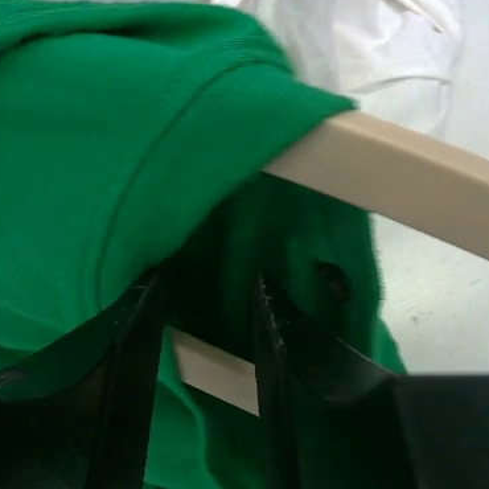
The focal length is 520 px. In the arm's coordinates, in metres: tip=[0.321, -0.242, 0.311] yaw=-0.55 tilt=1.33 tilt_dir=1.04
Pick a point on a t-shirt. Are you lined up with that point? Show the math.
T-shirt: pixel (9, 152)
Spot straight below the gripper: (203, 304)
Error right in the picture ≈ -0.042 m
Error up in the picture ≈ 0.025 m
Picture right, in the arm's axes = (cos(yaw), sin(yaw)) = (cos(-0.55), sin(-0.55)) = (0.853, -0.523)
Picture up, in the arm's axes = (-sin(yaw), cos(yaw)) = (0.523, 0.853)
Move = error right × picture right + error up × picture up = -0.042 × (0.853, -0.523) + 0.025 × (0.523, 0.853) = (-0.023, 0.043) m
Target = tip + move = (0.321, -0.242) + (-0.023, 0.043) = (0.298, -0.199) m
Length of the move = √((-0.023)² + 0.043²) = 0.049 m
Lined up (within 0.02 m)? 0.049 ≥ 0.02, so no
